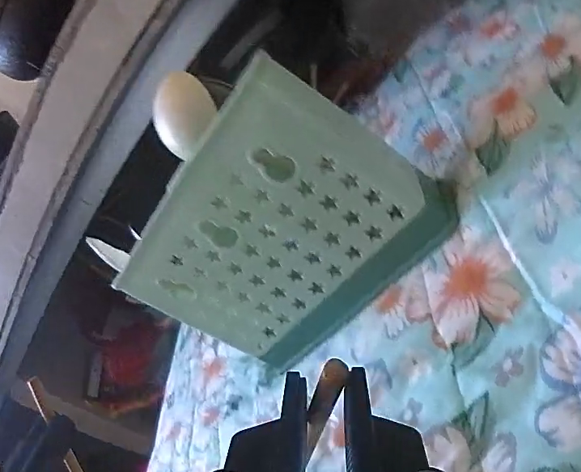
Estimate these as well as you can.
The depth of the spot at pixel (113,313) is 113.2 centimeters.
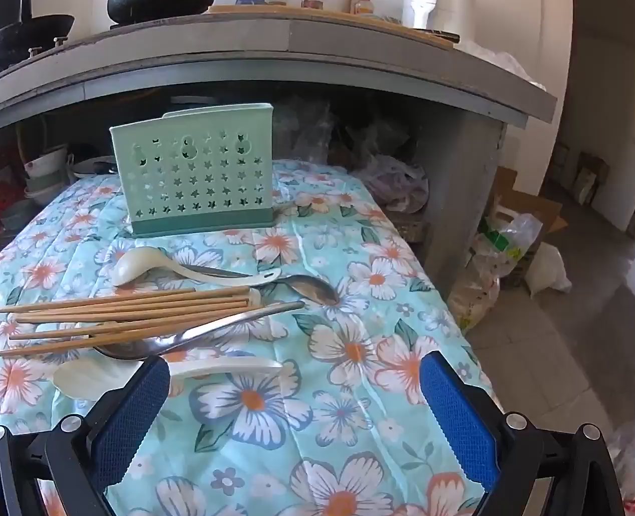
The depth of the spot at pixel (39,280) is 23.5 centimeters.
